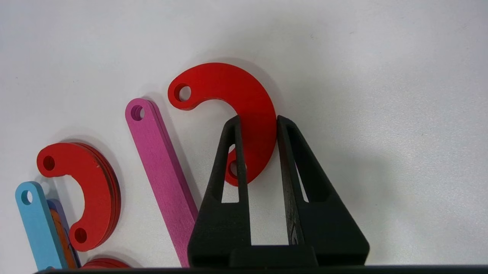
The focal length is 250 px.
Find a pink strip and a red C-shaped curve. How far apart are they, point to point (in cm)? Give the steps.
Pink strip: at (160, 163), depth ~ 13.0 cm
Red C-shaped curve: at (244, 99), depth ~ 11.6 cm
Difference across the image ~ 5.5 cm
Depth difference = 13.0 - 11.6 = 1.4 cm
Distance = sqrt(difference across the image**2 + depth difference**2) = sqrt(5.5**2 + 1.4**2) = 5.7 cm
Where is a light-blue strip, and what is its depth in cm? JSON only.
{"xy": [36, 224], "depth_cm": 14.6}
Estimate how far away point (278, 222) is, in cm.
12.0
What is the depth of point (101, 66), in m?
0.144
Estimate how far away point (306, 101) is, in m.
0.114
